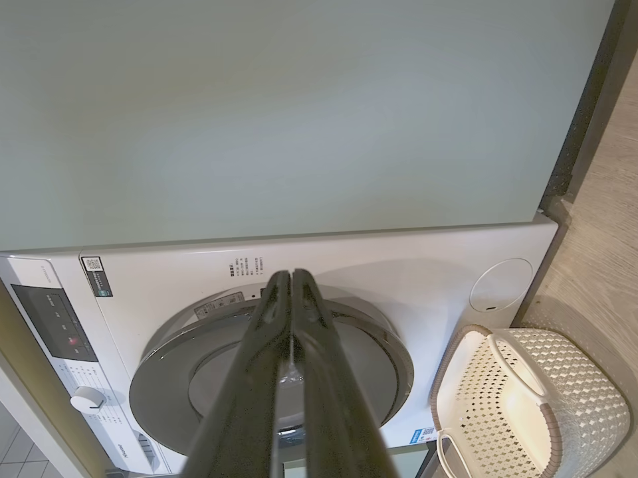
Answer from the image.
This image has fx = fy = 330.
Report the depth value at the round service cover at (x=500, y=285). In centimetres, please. 54.4 centimetres
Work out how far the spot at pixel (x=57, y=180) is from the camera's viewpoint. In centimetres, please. 32.9 centimetres
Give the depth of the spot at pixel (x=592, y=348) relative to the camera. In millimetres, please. 487 millimetres
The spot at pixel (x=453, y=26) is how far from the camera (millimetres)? 337 millimetres
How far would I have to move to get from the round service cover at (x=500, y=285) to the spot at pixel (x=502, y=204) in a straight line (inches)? 6.0 inches
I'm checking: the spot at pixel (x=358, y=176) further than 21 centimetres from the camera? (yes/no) yes
